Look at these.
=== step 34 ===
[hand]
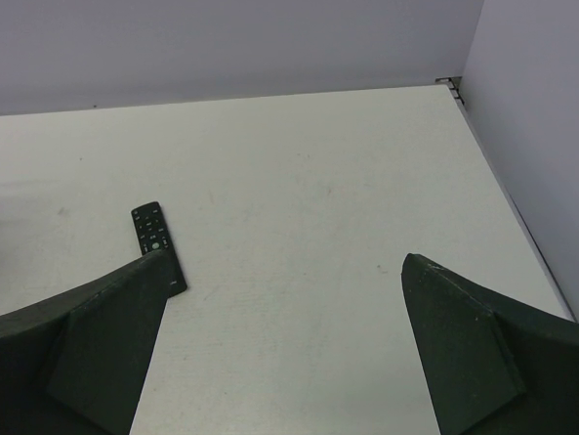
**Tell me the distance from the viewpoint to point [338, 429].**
347 millimetres

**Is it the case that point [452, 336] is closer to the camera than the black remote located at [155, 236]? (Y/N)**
Y

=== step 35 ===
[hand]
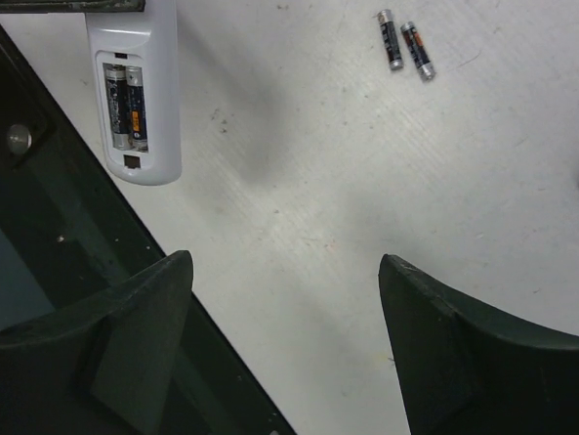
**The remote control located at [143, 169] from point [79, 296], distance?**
233 millimetres

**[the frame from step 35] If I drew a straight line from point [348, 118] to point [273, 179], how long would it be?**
77 millimetres

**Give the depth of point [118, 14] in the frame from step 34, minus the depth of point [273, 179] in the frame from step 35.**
306 millimetres

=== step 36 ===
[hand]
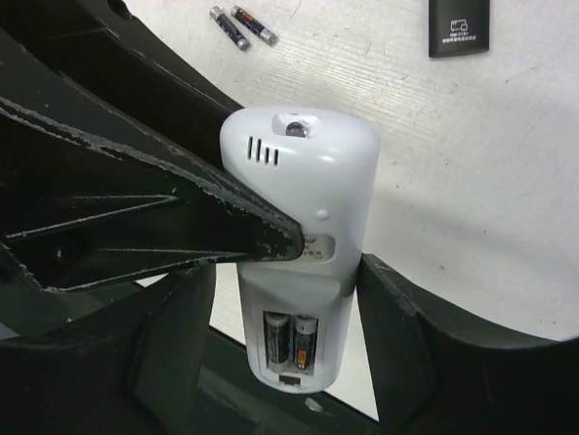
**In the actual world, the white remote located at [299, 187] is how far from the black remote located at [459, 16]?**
232 millimetres

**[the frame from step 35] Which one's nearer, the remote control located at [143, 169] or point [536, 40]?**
the remote control located at [143, 169]

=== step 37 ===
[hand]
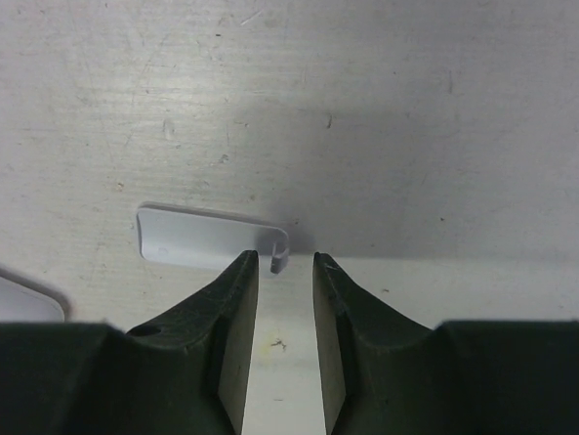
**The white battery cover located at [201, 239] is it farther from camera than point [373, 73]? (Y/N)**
Y

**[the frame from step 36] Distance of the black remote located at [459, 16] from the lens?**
257 millimetres

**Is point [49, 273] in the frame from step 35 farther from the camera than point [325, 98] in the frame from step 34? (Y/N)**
N

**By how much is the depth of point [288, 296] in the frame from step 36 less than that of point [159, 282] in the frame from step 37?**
36 millimetres

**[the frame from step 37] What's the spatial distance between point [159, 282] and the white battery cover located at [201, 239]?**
33 millimetres

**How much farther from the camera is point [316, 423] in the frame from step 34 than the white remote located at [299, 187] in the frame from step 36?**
251 millimetres

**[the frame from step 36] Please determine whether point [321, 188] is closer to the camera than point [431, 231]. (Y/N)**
Y

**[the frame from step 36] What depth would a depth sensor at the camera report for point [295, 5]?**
303 millimetres

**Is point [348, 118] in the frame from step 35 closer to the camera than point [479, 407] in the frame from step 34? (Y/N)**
N

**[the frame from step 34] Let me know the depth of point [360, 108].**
652 millimetres

